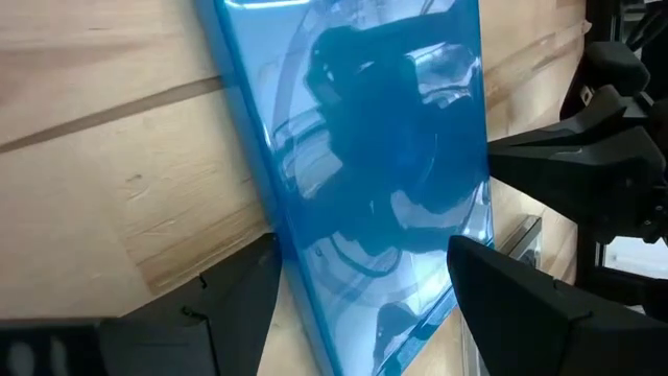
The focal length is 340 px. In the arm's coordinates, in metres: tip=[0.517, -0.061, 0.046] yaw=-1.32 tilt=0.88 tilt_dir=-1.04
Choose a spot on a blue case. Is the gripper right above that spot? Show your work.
Blue case: pixel (351, 72)
Going straight down, the gripper lands at: (328, 240)
Gap right in the image ≈ 0.012 m
Gap up in the image ≈ 0.060 m
Image right, in the arm's axes = (cos(yaw), sin(yaw)) = (cos(-1.32), sin(-1.32)) = (0.248, -0.969)
Image up, in the arm's axes = (-sin(yaw), cos(yaw)) = (0.969, 0.248)
Move = gap right × image right + gap up × image up = 0.012 × (0.248, -0.969) + 0.060 × (0.969, 0.248) = (0.061, 0.003) m
Goal = tip + move = (0.517, -0.061) + (0.061, 0.003) = (0.578, -0.058) m
Length of the move = √(0.061² + 0.003²) = 0.061 m
Lined up (within 0.02 m)? 0.061 ≥ 0.02, so no
